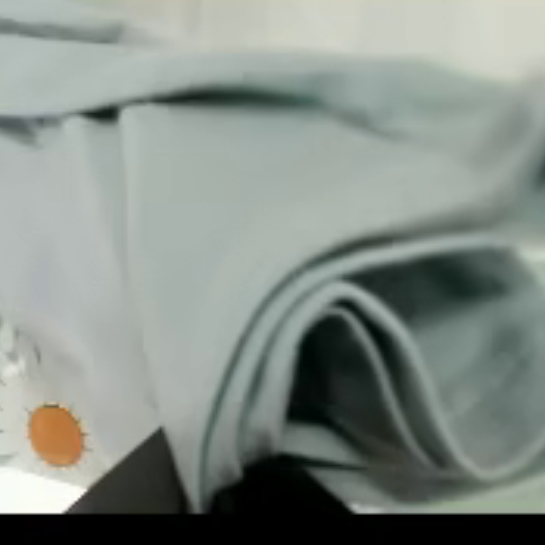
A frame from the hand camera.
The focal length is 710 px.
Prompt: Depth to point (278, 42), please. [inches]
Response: Around 13.5 in.

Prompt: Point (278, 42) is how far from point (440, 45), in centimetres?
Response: Roughly 7.3 cm in a straight line.

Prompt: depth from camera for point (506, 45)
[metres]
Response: Somewhere near 0.316 m.

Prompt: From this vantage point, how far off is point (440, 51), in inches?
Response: Point (440, 51) sits about 12.8 in away.

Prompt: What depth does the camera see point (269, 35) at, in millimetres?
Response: Depth: 345 mm.

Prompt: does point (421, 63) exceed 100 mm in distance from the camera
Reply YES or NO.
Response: YES

